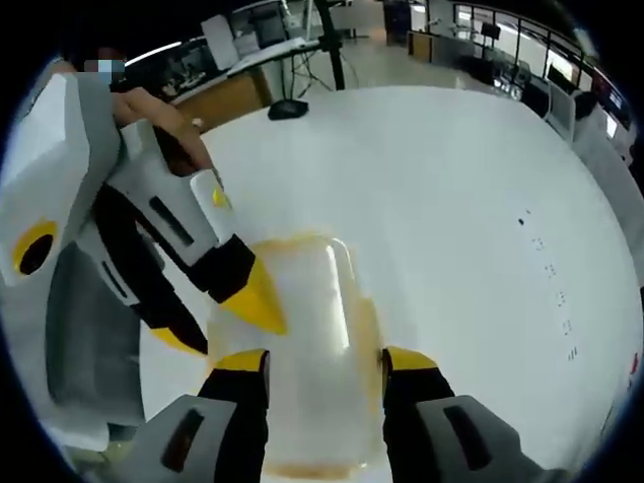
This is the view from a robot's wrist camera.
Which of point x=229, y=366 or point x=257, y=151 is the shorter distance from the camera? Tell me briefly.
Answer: The nearer one is point x=229, y=366.
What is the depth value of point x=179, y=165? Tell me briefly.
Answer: 8.1 cm or so.
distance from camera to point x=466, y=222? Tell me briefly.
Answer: I'd estimate 22.3 cm.
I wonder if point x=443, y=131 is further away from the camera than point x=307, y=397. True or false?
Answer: true
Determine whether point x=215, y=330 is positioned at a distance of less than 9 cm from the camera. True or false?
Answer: false
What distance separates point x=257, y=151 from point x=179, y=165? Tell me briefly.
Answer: It's about 32.7 cm.
